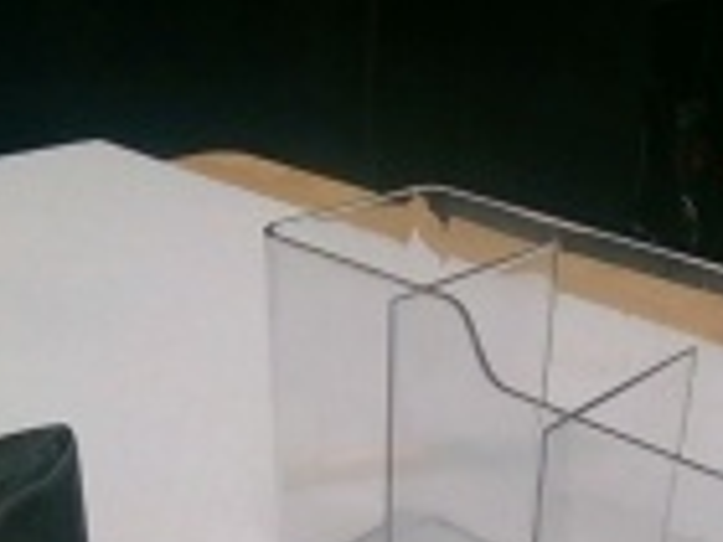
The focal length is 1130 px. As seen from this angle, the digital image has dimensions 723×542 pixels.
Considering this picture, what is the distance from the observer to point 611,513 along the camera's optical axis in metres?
0.205

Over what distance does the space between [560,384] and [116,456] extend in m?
0.159

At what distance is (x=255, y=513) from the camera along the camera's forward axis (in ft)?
1.102

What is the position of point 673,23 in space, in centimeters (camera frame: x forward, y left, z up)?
(194.5, -54.2, 42.3)

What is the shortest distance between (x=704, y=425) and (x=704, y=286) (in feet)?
0.112

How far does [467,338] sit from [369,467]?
0.051 meters

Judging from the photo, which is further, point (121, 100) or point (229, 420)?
point (121, 100)

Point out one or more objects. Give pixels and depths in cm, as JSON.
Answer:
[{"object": "organizer", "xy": [570, 492], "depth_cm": 21.2}]

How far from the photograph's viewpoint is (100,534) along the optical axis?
12.83 inches

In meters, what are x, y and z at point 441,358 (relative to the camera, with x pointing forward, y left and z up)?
(0.230, -0.017, -0.018)

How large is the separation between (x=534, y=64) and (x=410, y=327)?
1520 mm

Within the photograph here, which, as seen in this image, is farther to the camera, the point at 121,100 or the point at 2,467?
the point at 121,100

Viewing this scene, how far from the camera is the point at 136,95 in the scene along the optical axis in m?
1.414

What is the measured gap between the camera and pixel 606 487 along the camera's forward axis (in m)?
0.205

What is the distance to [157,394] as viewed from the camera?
409 mm

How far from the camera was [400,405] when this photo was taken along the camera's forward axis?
24.3 centimetres

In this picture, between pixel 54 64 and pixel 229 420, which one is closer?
pixel 229 420

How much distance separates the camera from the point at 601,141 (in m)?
1.686
